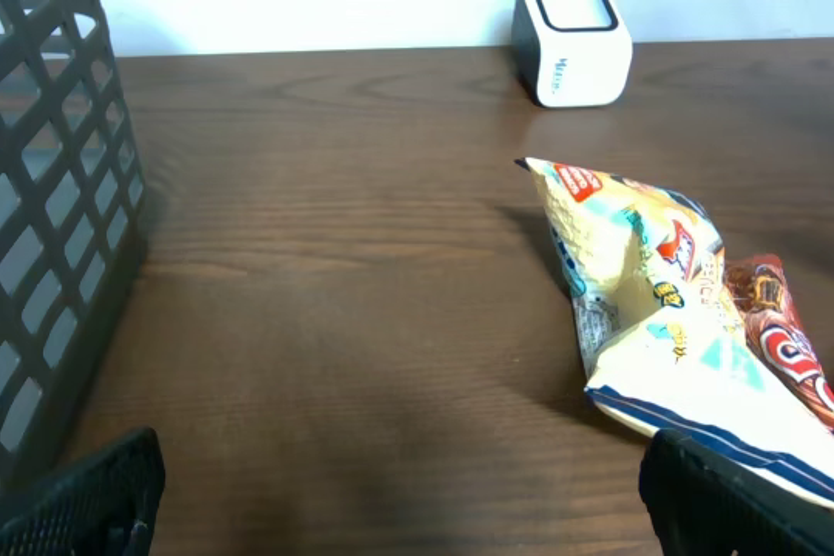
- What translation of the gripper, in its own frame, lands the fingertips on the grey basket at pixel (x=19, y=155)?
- Go 0.133 metres to the left, 0.035 metres up and 0.104 metres forward.
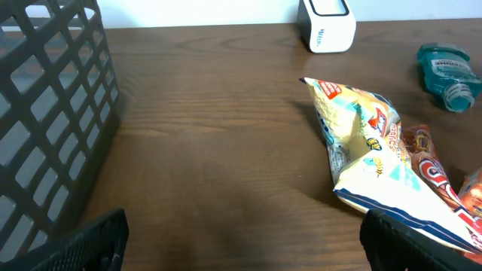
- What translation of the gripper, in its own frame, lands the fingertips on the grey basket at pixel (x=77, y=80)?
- Go 0.137 metres to the left, 0.025 metres up and 0.130 metres forward.
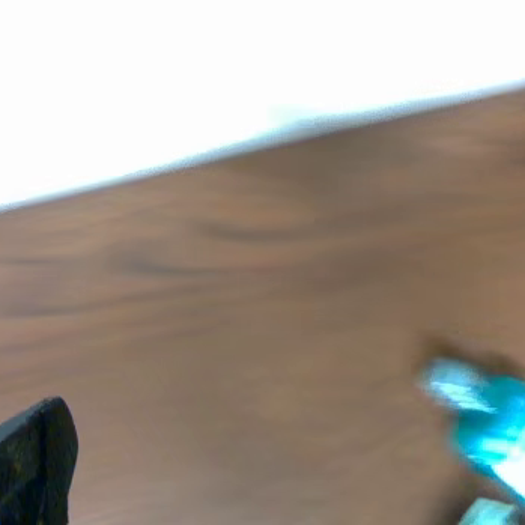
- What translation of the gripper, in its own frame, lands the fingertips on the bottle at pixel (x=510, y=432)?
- Go 0.147 metres to the right, 0.201 metres down and 0.202 metres forward.
